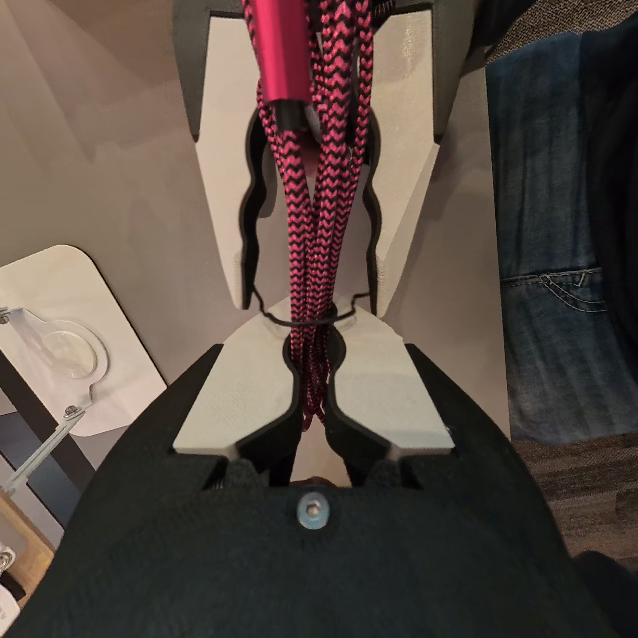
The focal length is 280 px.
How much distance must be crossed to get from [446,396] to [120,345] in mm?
369

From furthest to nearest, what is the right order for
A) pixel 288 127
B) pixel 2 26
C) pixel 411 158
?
pixel 2 26
pixel 411 158
pixel 288 127

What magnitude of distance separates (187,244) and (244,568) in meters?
0.301

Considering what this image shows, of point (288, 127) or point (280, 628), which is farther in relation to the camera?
point (288, 127)

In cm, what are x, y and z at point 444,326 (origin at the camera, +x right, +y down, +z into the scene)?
(14.2, 0.8, 31.3)

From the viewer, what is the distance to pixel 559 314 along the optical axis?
312 millimetres

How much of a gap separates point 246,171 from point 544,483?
1.831 metres

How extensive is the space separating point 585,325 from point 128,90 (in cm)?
50.9

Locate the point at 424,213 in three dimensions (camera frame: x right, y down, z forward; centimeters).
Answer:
(10.4, -10.6, 27.3)

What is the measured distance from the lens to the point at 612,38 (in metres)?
0.273

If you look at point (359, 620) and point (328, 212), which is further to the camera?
point (328, 212)

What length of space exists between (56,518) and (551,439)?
748 mm

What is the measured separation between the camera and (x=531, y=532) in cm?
5.0

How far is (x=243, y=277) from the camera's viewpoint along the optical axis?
0.363 ft

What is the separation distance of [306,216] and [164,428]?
6.6cm

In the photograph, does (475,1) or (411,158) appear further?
(475,1)

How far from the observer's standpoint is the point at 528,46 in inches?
11.44

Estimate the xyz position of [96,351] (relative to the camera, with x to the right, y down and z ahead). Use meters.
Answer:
(-0.264, 0.037, 0.324)

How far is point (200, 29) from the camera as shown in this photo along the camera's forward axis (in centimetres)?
9.6

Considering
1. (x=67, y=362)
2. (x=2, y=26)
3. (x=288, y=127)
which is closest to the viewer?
(x=288, y=127)

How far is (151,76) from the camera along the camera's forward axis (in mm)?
239

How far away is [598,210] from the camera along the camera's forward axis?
0.860ft

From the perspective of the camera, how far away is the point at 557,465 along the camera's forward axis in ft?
4.208
